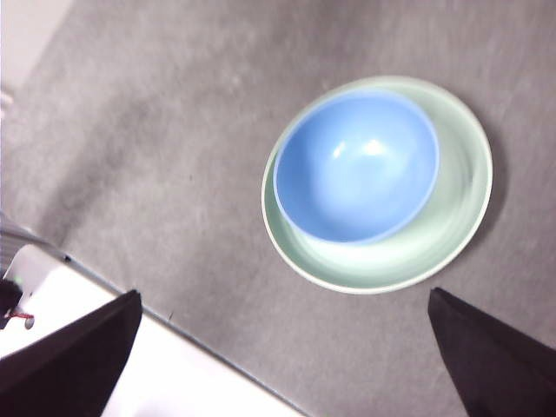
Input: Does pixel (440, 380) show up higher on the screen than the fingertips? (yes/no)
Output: No.
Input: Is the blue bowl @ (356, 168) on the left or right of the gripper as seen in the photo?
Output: Right, no doubt.
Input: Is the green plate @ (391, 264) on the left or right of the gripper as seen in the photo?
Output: Right, no doubt.
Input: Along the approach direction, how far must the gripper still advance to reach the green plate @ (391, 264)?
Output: 182 mm from the fingertips.
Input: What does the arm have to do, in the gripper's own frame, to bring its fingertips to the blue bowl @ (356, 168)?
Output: In gripper coordinates, the offset from the fingertips to the blue bowl @ (356, 168) is 69 mm right, 30 mm down and 260 mm forward.
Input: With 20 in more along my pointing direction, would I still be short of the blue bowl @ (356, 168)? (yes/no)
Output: No
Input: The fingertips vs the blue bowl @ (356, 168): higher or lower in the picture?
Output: The fingertips are lower in the picture.
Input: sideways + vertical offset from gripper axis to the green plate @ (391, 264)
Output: The gripper should go 88 mm right and 90 mm down.
